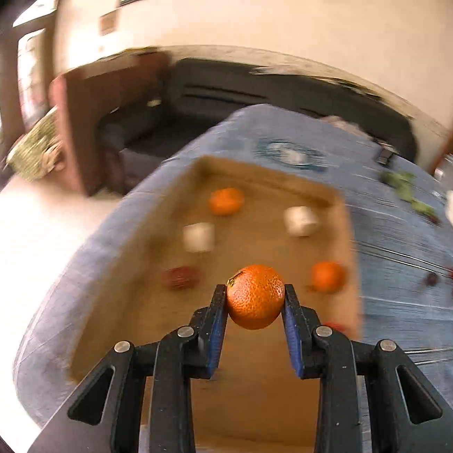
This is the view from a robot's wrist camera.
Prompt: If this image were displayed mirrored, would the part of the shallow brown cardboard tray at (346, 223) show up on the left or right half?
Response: left

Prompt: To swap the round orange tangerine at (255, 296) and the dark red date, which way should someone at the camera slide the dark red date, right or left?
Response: right

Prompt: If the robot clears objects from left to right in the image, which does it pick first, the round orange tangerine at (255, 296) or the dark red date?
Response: the dark red date

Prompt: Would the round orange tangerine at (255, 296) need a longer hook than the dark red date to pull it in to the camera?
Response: no

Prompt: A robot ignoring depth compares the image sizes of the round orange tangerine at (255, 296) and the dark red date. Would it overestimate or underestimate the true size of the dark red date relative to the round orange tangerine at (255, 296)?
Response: underestimate

